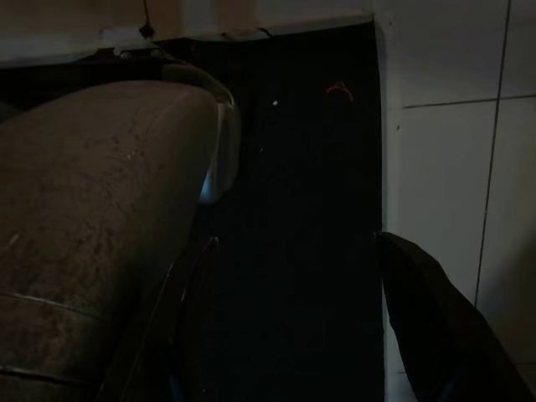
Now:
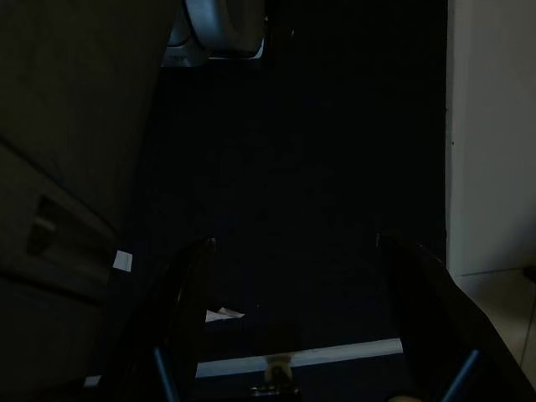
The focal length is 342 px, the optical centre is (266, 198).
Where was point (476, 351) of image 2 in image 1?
on the gripper
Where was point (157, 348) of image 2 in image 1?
on the gripper
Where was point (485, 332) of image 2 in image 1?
on the gripper
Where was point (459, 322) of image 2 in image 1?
on the gripper
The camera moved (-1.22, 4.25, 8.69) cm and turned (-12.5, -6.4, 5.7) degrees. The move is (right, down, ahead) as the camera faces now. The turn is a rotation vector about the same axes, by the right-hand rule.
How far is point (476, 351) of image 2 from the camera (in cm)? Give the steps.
In image 1: it moves with the camera, so can't triangulate
Depth ~ 6.6 cm
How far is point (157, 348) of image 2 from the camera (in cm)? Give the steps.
In image 1: it moves with the camera, so can't triangulate
Depth ~ 6.9 cm
